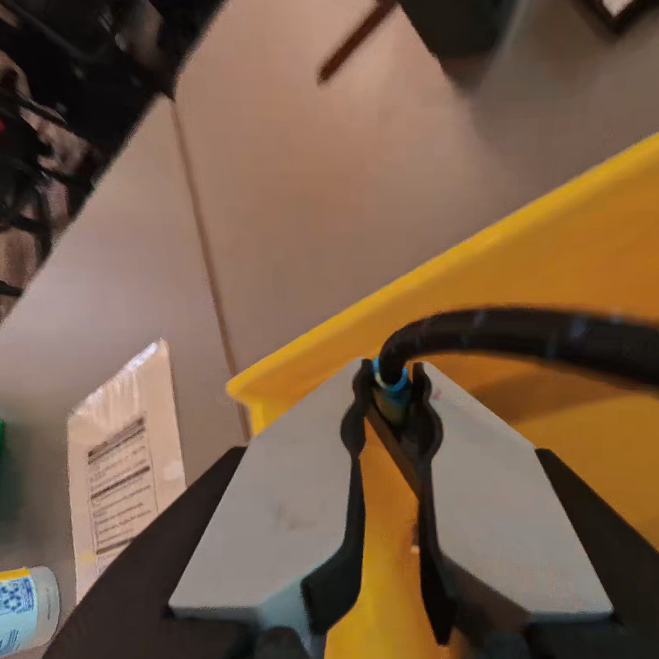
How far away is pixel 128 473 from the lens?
17.05 inches

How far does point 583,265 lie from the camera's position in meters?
0.127

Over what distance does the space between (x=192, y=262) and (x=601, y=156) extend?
33.3cm

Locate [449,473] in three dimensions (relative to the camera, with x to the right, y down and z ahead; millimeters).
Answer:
(24, 29, 81)

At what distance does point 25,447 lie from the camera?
2.042 ft

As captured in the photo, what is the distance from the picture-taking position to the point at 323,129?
13.53 inches

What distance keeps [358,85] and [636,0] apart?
17.2 centimetres

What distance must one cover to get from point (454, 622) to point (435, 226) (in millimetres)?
226

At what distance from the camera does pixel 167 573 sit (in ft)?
0.222

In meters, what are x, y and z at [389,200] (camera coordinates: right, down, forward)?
(0.041, -0.078, 0.287)

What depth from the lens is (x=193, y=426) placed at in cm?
37.9

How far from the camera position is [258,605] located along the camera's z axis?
0.198 ft

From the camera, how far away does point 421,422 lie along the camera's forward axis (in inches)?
4.14

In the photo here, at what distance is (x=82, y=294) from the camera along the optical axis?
0.580 meters

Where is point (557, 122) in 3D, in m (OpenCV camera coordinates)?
(0.116, -0.101, 0.223)
